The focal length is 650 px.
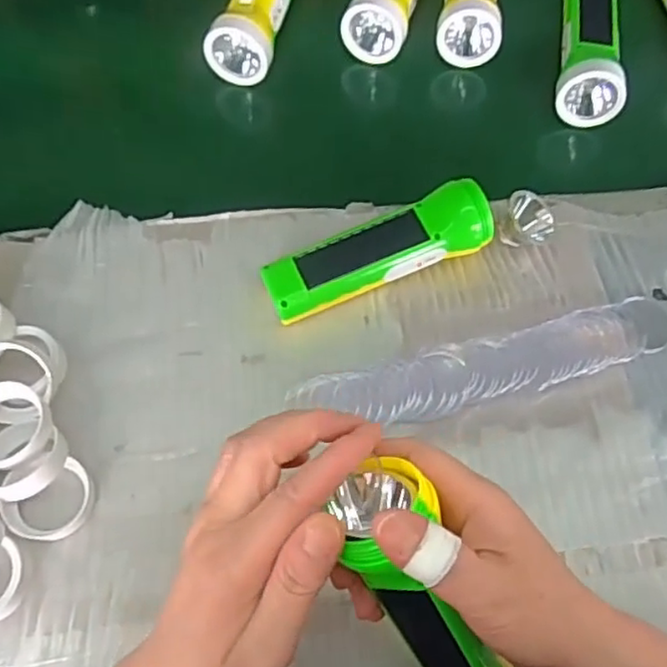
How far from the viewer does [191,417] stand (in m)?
0.434

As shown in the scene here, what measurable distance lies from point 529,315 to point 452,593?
255 mm

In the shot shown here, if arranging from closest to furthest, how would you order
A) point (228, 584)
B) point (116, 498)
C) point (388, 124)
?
point (228, 584) < point (116, 498) < point (388, 124)

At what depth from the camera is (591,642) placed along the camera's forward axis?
0.269 meters

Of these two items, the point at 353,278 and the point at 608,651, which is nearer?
the point at 608,651

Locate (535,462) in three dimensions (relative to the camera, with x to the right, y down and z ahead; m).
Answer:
(0.133, 0.085, 0.422)

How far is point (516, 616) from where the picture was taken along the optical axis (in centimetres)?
25.4

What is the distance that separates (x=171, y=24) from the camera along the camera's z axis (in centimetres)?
77.9

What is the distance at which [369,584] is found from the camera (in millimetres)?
297

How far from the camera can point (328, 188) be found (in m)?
0.615

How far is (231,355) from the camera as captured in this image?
453 millimetres

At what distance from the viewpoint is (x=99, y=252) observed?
1.573 feet

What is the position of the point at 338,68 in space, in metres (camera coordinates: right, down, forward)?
(0.005, -0.228, 0.586)

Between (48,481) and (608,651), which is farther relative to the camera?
(48,481)

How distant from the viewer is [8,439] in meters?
0.417

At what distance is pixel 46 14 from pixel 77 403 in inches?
20.91

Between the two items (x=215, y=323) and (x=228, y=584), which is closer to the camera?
(x=228, y=584)

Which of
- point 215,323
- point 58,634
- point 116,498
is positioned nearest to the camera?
point 58,634

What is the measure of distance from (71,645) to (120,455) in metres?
0.115

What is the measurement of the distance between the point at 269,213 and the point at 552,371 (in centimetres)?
23.4

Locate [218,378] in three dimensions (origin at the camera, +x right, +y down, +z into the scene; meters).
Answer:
(-0.078, 0.031, 0.446)

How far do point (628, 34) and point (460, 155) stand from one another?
17.2cm

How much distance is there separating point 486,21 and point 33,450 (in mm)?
458
